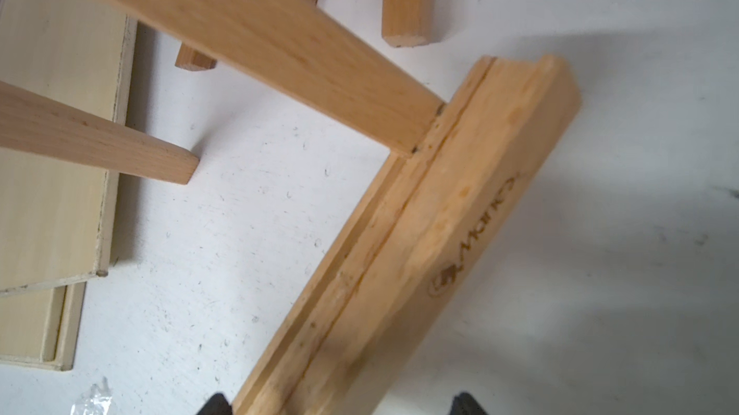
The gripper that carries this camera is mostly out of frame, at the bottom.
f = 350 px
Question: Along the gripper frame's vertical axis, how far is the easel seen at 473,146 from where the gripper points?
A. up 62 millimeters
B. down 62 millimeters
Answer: A

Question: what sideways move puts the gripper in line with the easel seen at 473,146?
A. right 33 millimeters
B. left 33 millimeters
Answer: A

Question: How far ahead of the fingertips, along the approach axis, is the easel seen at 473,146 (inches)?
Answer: 1.0 inches.

